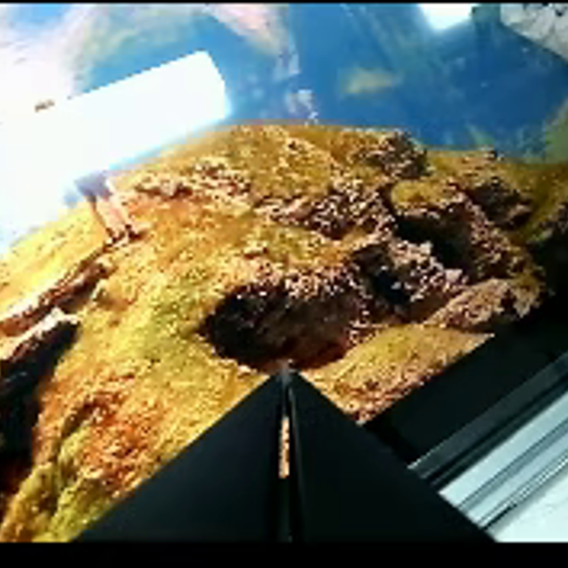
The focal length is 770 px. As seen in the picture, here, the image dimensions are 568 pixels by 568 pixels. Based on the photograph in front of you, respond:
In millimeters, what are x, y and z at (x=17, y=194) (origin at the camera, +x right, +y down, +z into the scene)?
(-165, -56, 473)

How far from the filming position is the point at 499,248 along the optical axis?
1.899ft

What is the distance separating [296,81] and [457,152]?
135mm

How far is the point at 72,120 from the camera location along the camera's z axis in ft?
1.628

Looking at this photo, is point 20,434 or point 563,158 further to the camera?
point 563,158

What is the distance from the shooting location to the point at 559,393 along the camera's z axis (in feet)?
1.874

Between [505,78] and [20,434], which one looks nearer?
[20,434]

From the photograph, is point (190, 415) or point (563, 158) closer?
point (190, 415)

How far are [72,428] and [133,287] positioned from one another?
0.304ft

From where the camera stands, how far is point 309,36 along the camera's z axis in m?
0.577

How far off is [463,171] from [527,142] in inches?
2.79

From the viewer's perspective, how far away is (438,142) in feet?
1.943

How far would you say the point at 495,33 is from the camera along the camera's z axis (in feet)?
2.101

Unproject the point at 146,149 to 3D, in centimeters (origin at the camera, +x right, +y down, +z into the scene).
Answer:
(-9.1, -8.9, 50.8)

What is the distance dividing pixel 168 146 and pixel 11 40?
0.121 m

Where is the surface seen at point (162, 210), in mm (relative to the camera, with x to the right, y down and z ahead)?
(-79, -48, 496)

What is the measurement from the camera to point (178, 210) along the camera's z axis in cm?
49.9

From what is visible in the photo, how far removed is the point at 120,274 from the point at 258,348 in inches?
3.81

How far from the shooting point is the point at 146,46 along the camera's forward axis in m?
0.528

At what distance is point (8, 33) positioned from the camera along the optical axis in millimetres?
497

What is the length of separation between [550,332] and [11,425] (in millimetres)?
385
